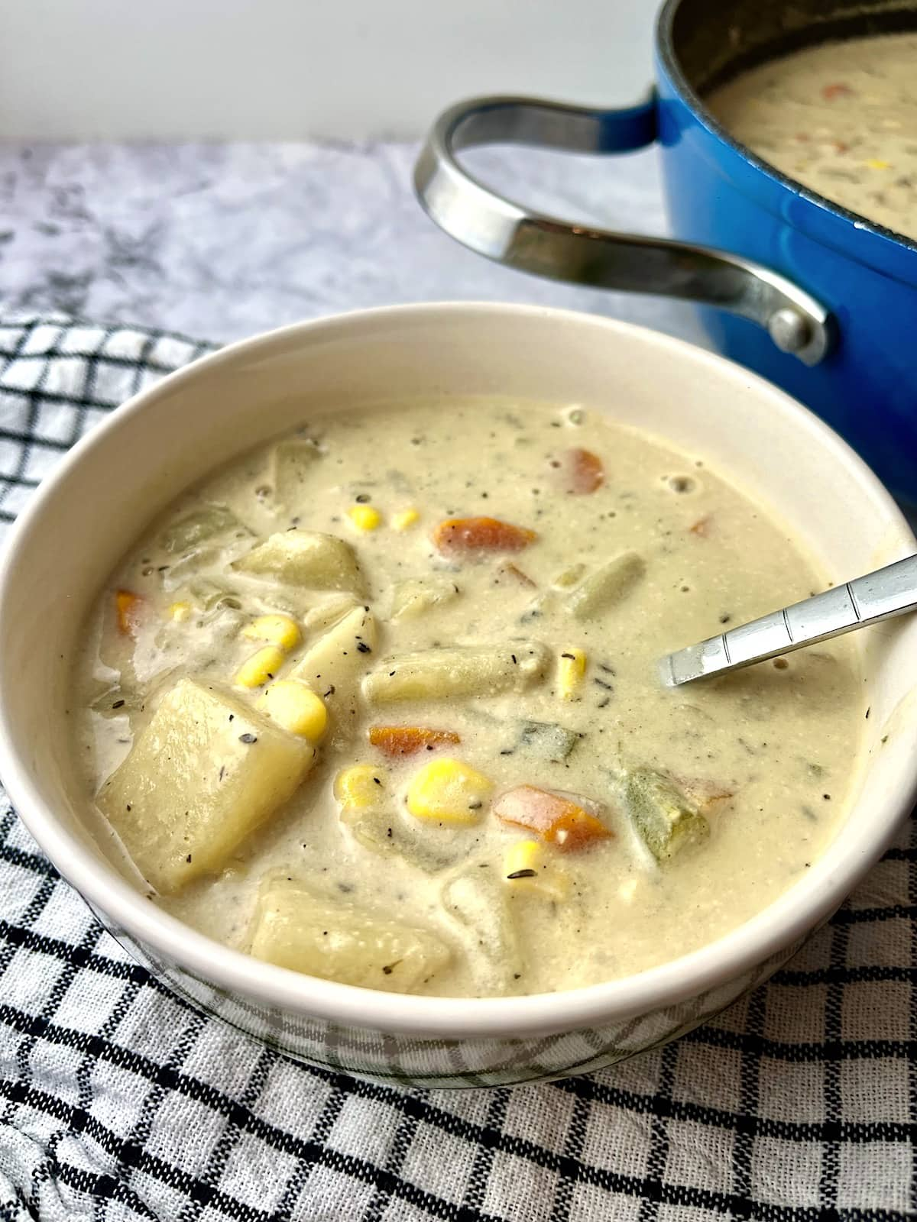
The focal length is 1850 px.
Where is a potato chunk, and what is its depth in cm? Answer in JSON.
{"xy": [199, 782], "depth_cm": 27.2}
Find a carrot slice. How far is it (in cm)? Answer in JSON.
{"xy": [550, 818], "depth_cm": 27.4}
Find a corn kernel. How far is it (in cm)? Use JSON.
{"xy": [448, 792], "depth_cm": 27.8}
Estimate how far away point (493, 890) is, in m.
0.267
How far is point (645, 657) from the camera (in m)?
0.300
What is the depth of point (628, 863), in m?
0.272
